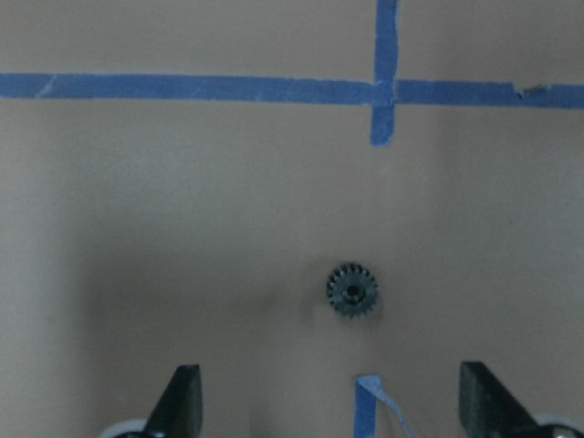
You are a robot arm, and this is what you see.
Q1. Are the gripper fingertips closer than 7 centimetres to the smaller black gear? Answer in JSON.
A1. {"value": true}

